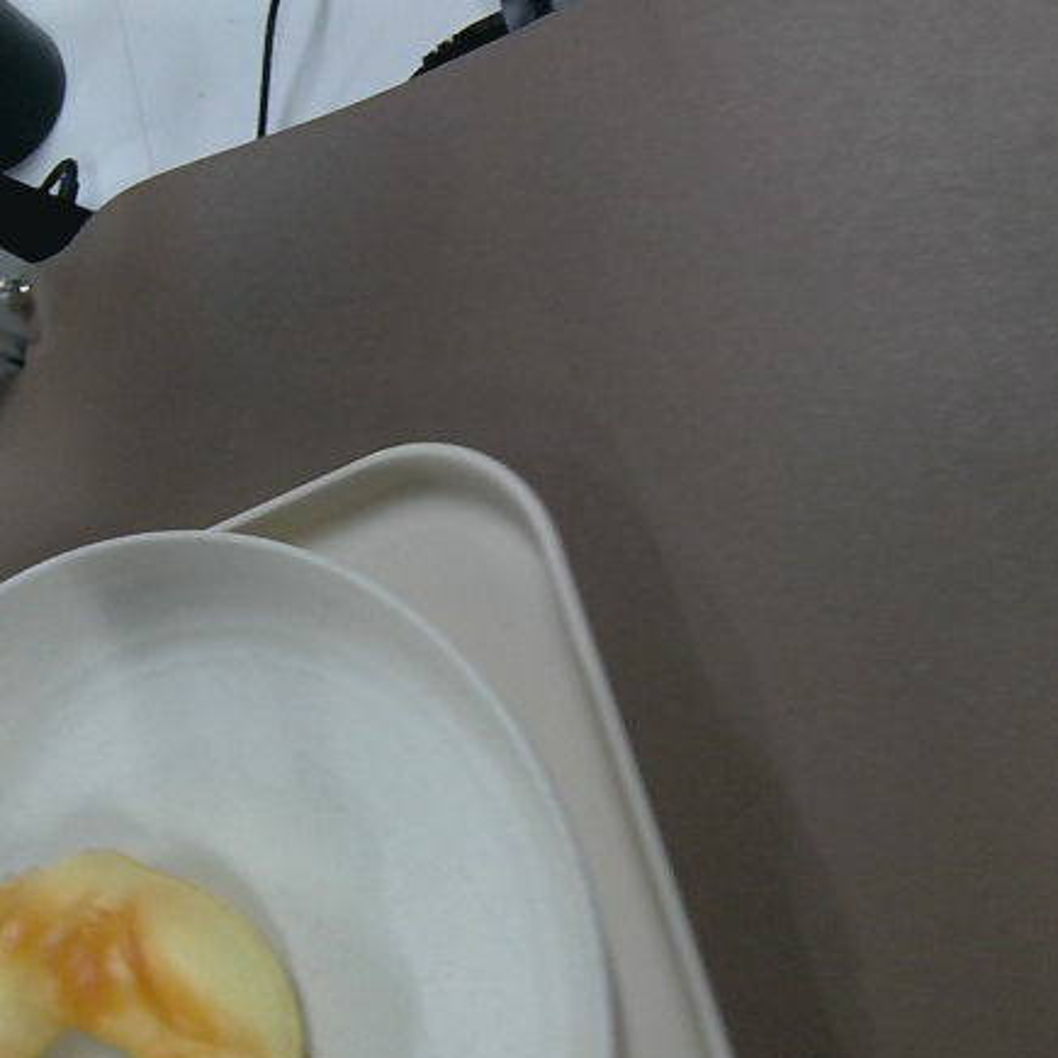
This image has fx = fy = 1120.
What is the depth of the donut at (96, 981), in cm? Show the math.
Physical span: about 3.7 cm
Edges: (92, 852), (92, 1039)
Apparent span = 1039 - 852 = 187 px
Depth = focal length * physical span / apparent span = 1120 * 3.7 / 187 = 22.2 cm
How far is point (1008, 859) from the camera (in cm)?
20.6
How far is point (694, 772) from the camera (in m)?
0.226
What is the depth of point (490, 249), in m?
0.267
